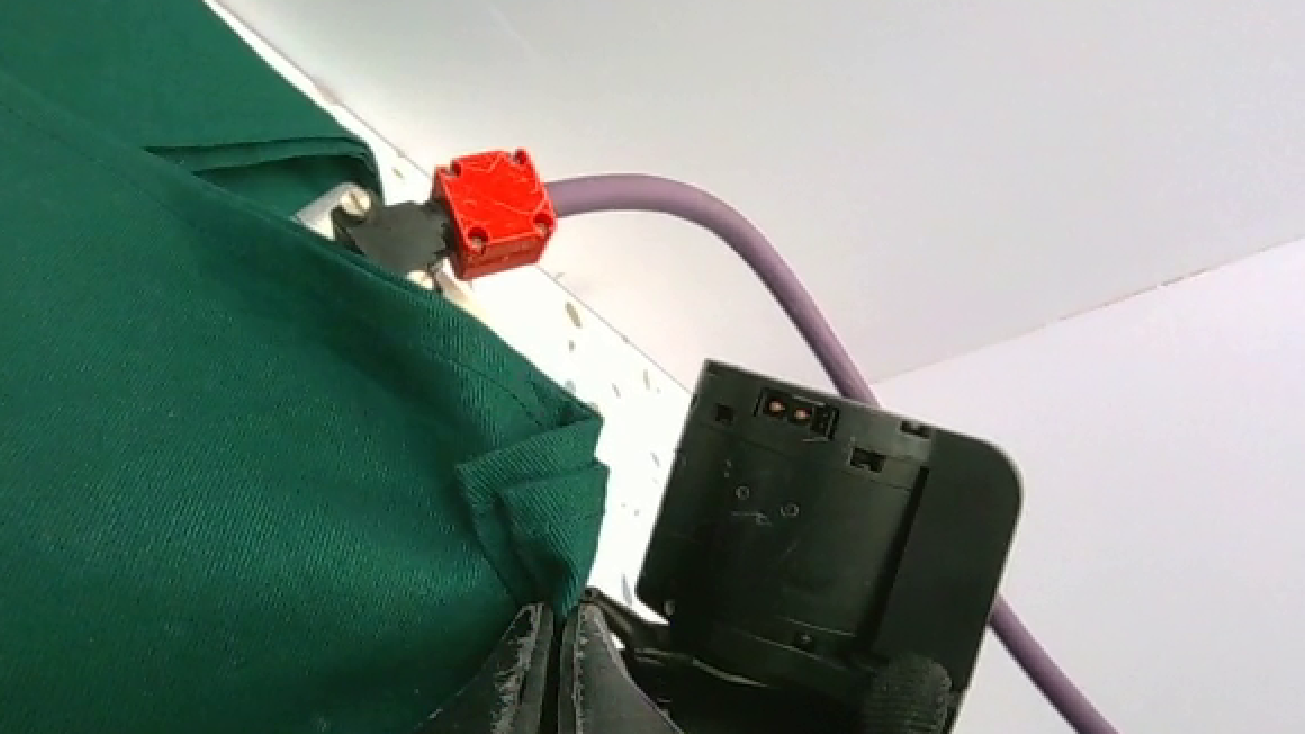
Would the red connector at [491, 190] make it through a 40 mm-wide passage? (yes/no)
Yes.

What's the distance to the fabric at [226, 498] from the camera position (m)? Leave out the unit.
0.148

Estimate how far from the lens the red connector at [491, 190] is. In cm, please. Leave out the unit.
16.2

